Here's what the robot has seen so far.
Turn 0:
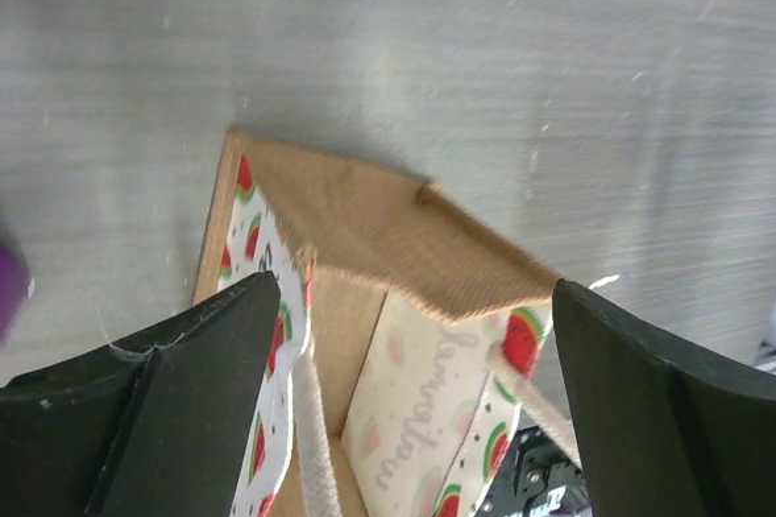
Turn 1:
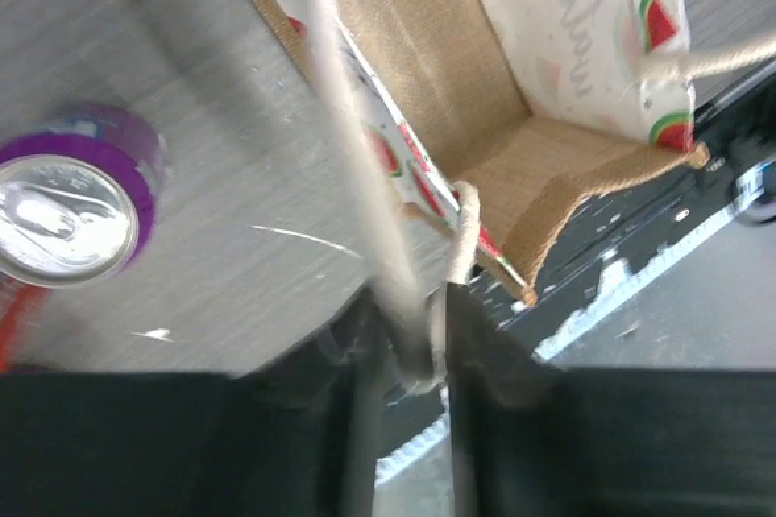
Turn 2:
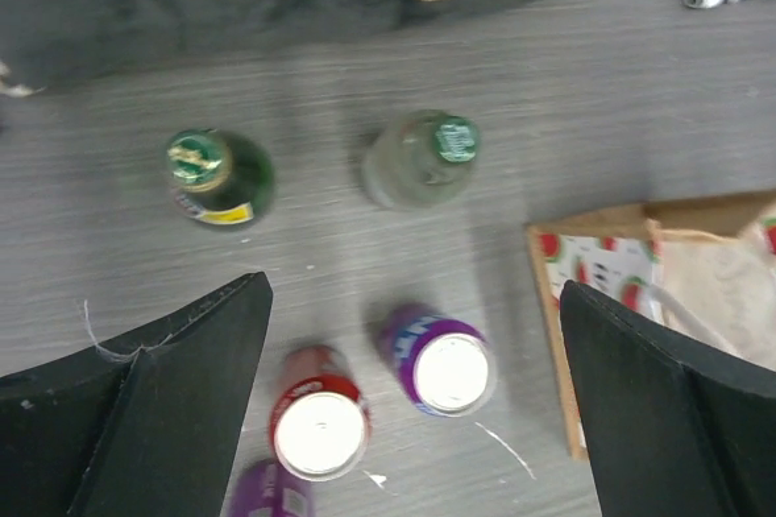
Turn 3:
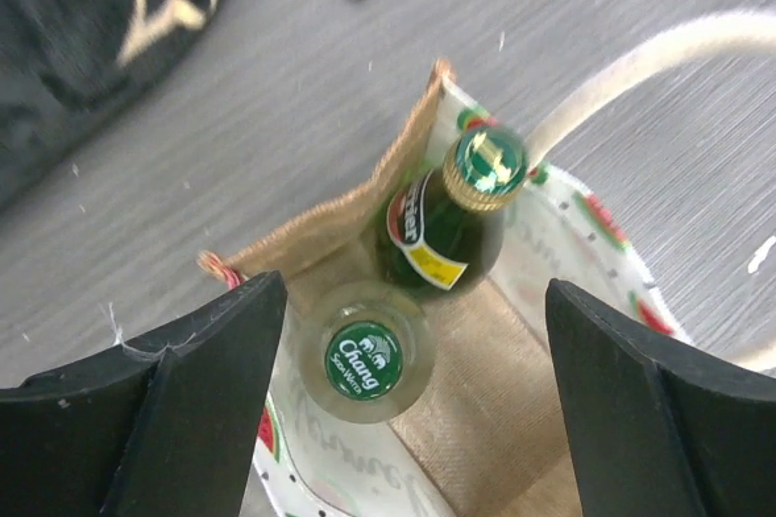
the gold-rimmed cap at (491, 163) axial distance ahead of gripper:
4.3 cm.
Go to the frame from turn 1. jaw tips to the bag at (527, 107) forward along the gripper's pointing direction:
22.8 cm.
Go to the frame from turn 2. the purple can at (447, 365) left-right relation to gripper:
Right.
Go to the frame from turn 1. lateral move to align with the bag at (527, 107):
Right: 7.9 cm.
